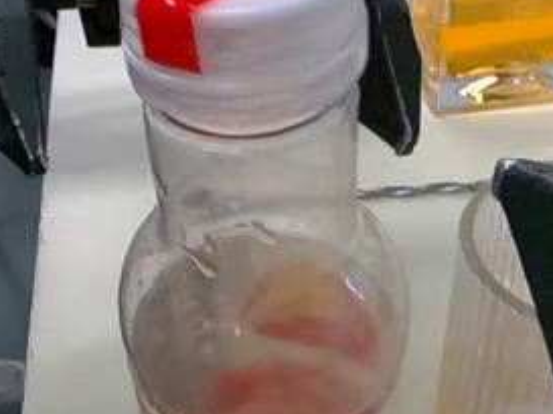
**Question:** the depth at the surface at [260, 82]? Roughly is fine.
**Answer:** 11 cm

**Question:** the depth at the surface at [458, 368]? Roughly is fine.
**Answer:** 24 cm

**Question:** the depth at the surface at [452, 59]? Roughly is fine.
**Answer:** 40 cm

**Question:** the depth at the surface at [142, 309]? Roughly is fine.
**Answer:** 15 cm

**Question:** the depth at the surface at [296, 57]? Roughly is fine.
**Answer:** 11 cm

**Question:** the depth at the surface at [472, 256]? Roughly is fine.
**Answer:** 22 cm

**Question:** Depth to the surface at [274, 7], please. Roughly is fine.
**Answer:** 10 cm

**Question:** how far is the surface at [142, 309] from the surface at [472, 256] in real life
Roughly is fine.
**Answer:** 10 cm

